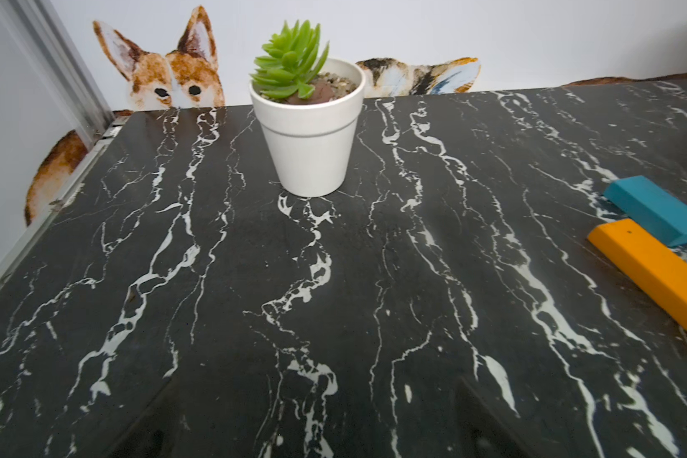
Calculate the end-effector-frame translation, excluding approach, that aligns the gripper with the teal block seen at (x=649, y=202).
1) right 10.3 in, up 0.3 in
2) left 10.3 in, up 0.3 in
1) right 10.3 in, up 0.3 in

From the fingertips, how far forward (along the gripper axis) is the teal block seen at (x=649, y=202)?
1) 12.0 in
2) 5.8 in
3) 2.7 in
2) 5.8 in

